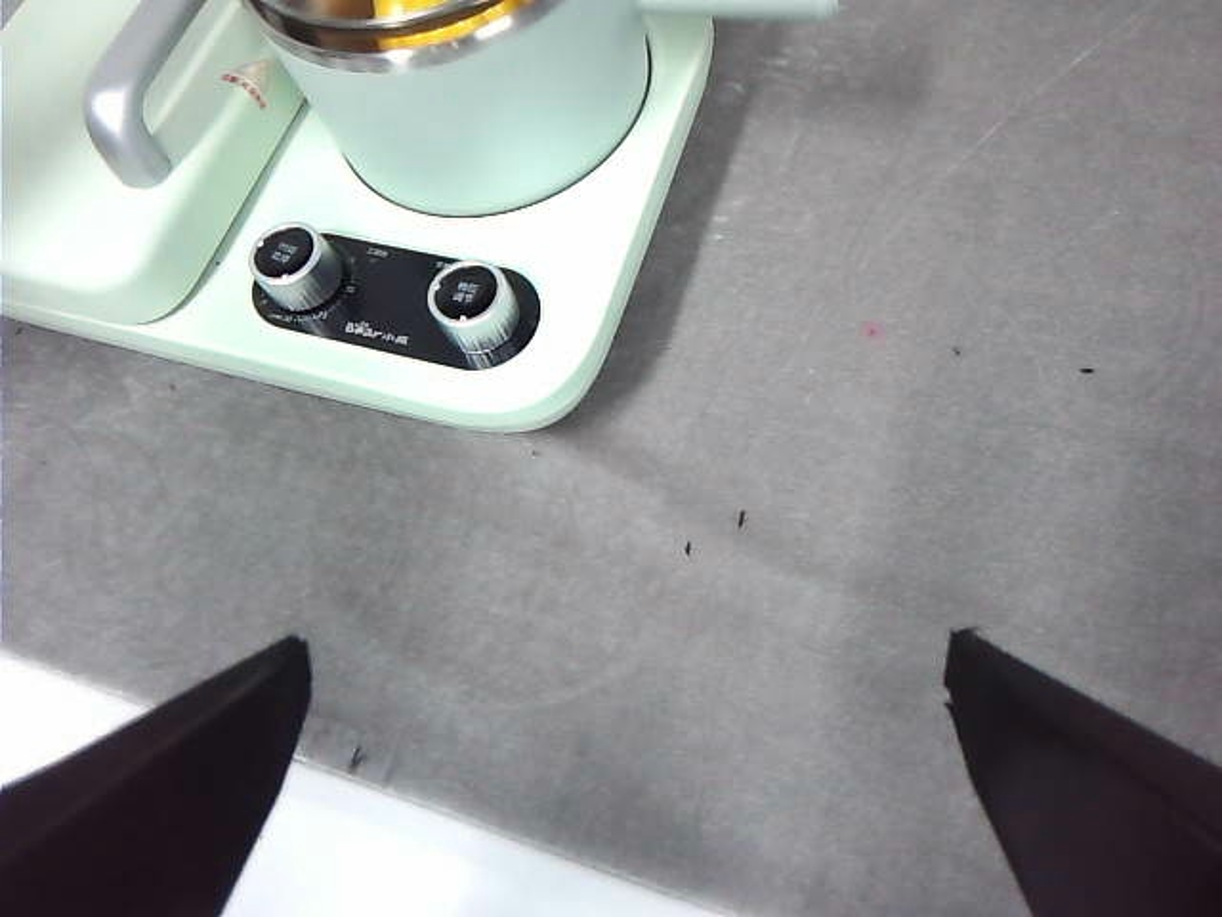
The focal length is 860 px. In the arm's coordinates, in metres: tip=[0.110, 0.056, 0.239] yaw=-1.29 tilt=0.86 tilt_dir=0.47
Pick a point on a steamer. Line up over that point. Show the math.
Steamer: at (478, 107)
Where the gripper would land: (755, 805)
Offset right in the image ≈ -0.083 m
Offset up in the image ≈ 0.240 m
Image right, in the arm's axes = (cos(yaw), sin(yaw)) = (cos(-1.29), sin(-1.29)) = (0.277, -0.961)
Image up, in the arm's axes = (-sin(yaw), cos(yaw)) = (0.961, 0.277)
Move = offset right * image right + offset up * image up = -0.083 * (0.277, -0.961) + 0.240 * (0.961, 0.277) = (0.208, 0.146) m
Target = tip + move = (0.110, 0.056) + (0.208, 0.146) = (0.318, 0.202) m
Distance to move = sqrt(0.208^2 + 0.146^2) = 0.254 m
Lined up to begin with (within 0.02 m)? 0.254 >= 0.02, so no
